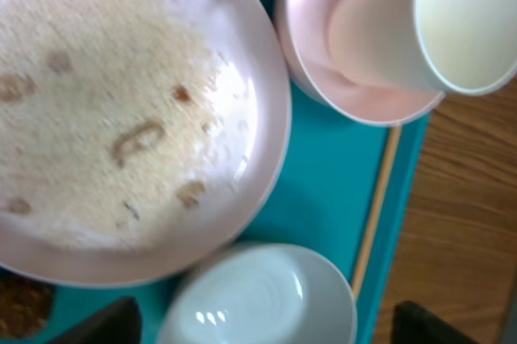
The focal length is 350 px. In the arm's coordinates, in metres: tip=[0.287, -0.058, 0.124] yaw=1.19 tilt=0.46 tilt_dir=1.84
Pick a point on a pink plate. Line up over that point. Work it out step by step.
Pink plate: pixel (379, 106)
Going straight down, the gripper lands at: (192, 213)
Gap right in the image ≈ 0.106 m
Gap up in the image ≈ 0.064 m
Image right, in the arm's axes = (cos(yaw), sin(yaw)) = (cos(1.19), sin(1.19)) = (0.372, 0.928)
Image up, in the arm's axes = (-sin(yaw), cos(yaw)) = (-0.928, 0.372)
Move = gap right × image right + gap up × image up = 0.106 × (0.372, 0.928) + 0.064 × (-0.928, 0.372) = (-0.020, 0.122) m
Goal = tip + move = (0.287, -0.058) + (-0.020, 0.122) = (0.267, 0.064) m
Length of the move = √((-0.020)² + 0.122²) = 0.124 m
Lined up before the move (within 0.02 m)? 0.124 ≥ 0.02, so no
